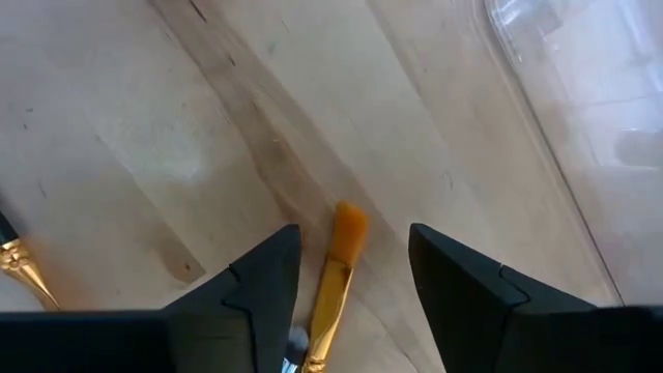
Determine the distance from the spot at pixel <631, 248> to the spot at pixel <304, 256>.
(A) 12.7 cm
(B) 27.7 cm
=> A
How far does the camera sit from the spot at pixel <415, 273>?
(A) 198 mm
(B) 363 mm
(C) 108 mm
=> C
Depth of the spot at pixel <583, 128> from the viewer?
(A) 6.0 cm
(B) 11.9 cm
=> B
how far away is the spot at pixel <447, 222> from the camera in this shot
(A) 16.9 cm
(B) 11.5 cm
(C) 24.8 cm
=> B
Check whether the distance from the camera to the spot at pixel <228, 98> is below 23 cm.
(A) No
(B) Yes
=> B
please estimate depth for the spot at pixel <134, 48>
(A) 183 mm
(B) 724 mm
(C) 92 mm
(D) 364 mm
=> C
